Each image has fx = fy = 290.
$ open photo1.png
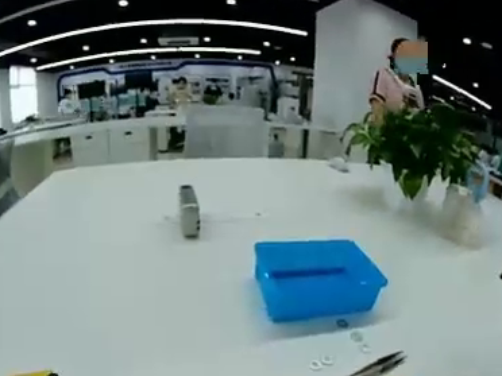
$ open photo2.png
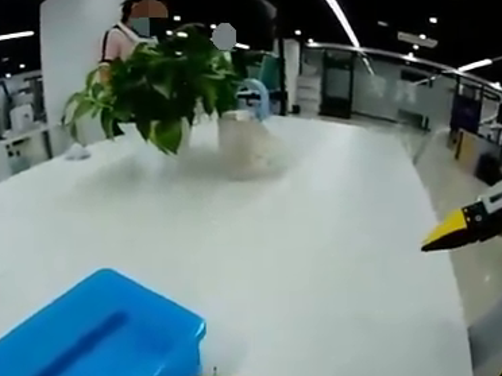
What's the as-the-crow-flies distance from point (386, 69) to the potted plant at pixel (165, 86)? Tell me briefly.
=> About 6.06 meters, straight-line.
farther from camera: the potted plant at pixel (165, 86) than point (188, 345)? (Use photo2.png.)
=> Yes
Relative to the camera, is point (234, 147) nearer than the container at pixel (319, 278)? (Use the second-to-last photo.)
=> No
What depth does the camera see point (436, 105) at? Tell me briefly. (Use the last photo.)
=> Depth: 4.94 meters.
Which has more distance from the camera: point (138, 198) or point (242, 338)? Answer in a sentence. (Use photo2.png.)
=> Point (138, 198) lies farther out.
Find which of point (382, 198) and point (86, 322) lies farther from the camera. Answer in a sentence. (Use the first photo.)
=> That would be point (382, 198).
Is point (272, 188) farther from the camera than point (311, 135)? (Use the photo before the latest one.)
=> No
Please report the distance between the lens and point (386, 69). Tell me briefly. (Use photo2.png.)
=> 5.14 meters.
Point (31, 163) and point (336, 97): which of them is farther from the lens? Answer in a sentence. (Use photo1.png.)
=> Point (336, 97), it's more distant.
